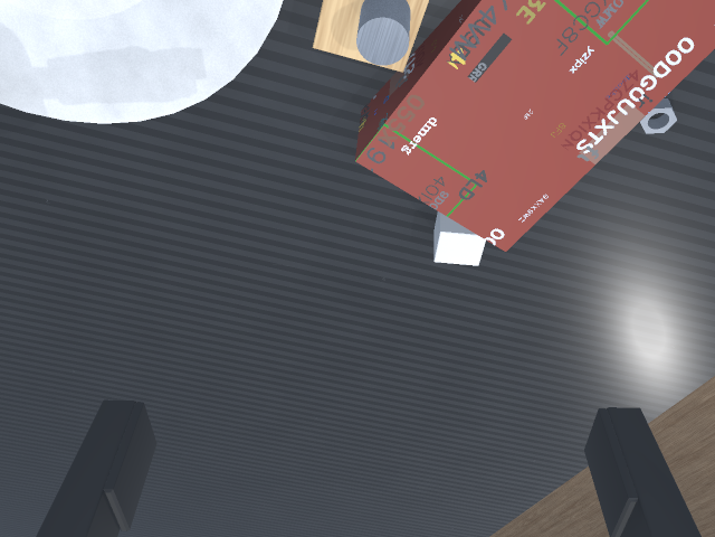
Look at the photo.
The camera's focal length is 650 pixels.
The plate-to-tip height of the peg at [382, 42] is 2.3 cm.
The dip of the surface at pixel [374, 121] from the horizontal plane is 90 deg.
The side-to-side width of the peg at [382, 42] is 2.2 cm.
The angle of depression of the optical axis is 40 deg.
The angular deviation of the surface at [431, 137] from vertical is 76 deg.
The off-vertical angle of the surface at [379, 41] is 90 deg.
